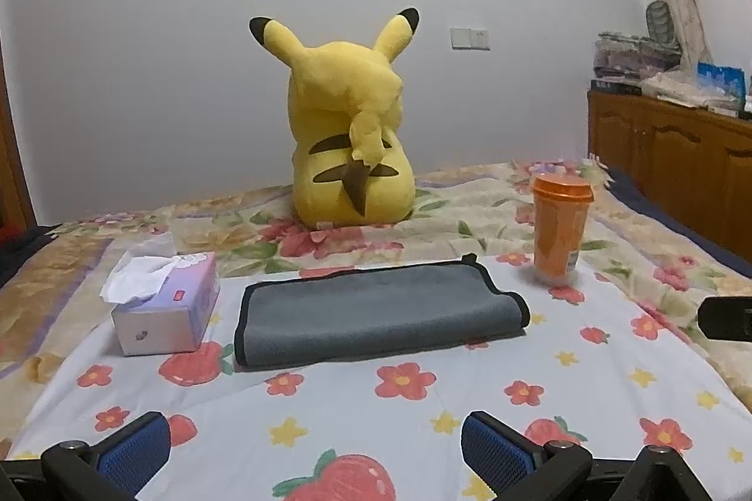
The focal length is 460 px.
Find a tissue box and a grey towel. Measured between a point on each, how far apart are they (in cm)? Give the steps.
Tissue box: at (165, 301), depth ≈ 45.5 cm
Grey towel: at (379, 316), depth ≈ 47.1 cm
Difference across the image ≈ 22.3 cm
Depth difference = 47.1 − 45.5 = 1.6 cm
Straight-line distance = √(difference across the image² + depth difference²) = √(22.3² + 1.6²) = 22.4 cm
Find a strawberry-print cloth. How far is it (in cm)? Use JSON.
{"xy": [376, 438], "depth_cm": 34.1}
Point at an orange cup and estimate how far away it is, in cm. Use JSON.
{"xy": [558, 231], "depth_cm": 50.1}
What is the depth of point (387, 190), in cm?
79.6
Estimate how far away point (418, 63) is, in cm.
160.3
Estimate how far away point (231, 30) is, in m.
1.492
